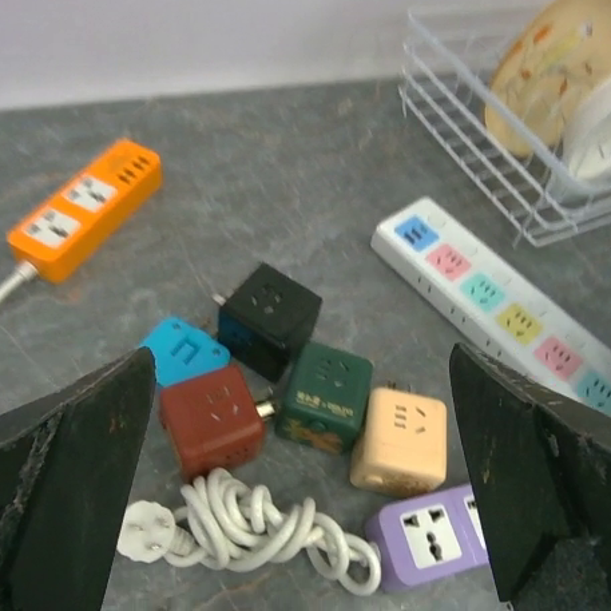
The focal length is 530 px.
- Packing a shelf left to right in the order shown in the photo, does the white power strip @ (467,282) go in before or after the dark green cube adapter @ (324,400)?
- After
- Which side of the dark green cube adapter @ (324,400) needs a block so the purple power strip @ (428,536) can't slide sideways into it, right or left, from the camera's view?
- Right
- If the photo were rotated 180 degrees, which side would the tan cube plug @ (401,449) end up on, right or left?
- Left
- If your eyes travel up the frame, which of the dark green cube adapter @ (324,400) or the white power strip @ (467,282) is the final one they meet?
- The white power strip
- Does the tan cube plug @ (401,449) lie within pixel columns width / 2 to width?
- Yes
- With scissors working up from the picture's bottom, which of the dark green cube adapter @ (324,400) or the white power strip @ (467,282) do they reach first?
- The dark green cube adapter
